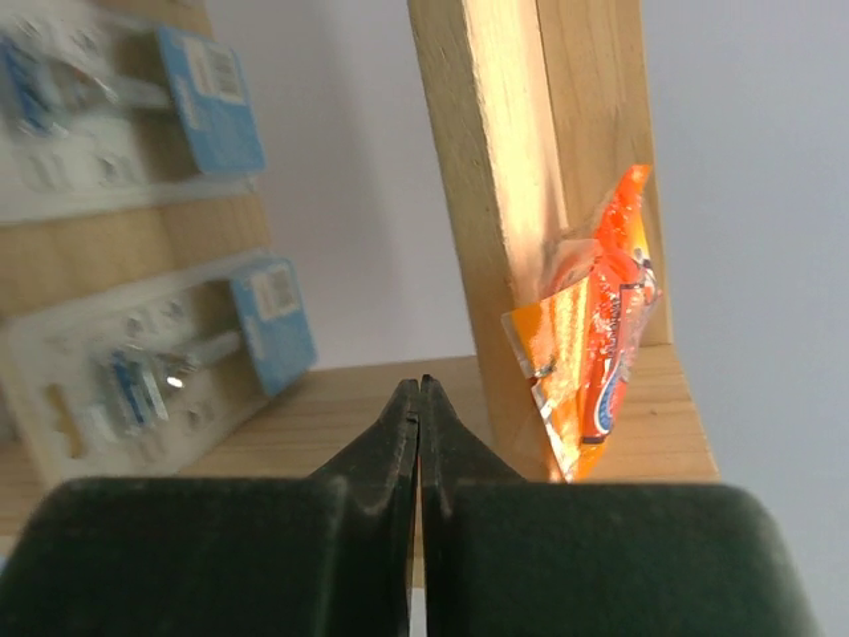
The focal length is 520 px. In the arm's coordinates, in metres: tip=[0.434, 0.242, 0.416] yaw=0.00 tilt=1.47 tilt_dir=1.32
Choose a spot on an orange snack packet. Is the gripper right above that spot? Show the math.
Orange snack packet: at (576, 337)
Going straight down, the gripper lands at: (12, 438)
Error right in the picture ~ -0.015 m, after correcting for the viewing angle (in raw pixels, the point is right of the landing spot)
Error up in the picture ~ 0.003 m
Picture right, in the arm's axes = (cos(yaw), sin(yaw)) = (cos(0.00), sin(0.00)) = (1.000, 0.000)
Picture up, in the arm's axes = (-sin(yaw), cos(yaw)) = (0.000, 1.000)
Move = error right * picture right + error up * picture up = -0.015 * (1.000, 0.000) + 0.003 * (0.000, 1.000) = (-0.015, 0.003) m
Goal = tip + move = (0.434, 0.242) + (-0.015, 0.003) = (0.419, 0.245) m
Distance to move = sqrt((-0.015)**2 + 0.003**2) = 0.015 m
Lined up (within 0.02 m)? 0.015 < 0.02, so yes
